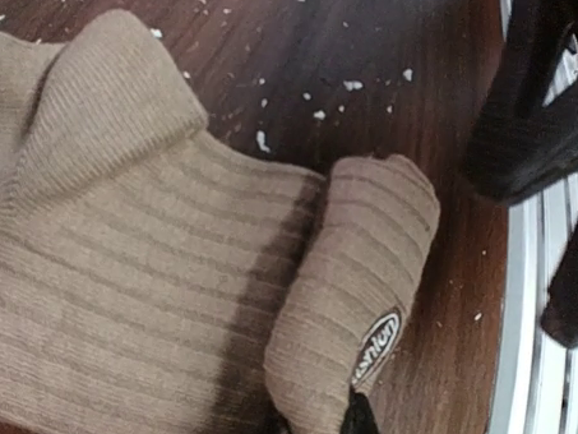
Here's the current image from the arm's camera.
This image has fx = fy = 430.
offset to the ribbed light-tan fabric sock at pixel (x=96, y=262), gripper frame - Left: 4.7 cm, up: 3.9 cm, forward: 0.5 cm.
TCP lateral offset to the small dark oval label at pixel (x=380, y=340) - Right: 1.4 cm.
up/down move to align with the small dark oval label at pixel (x=380, y=340) (tool frame) - Up: 1.7 cm.
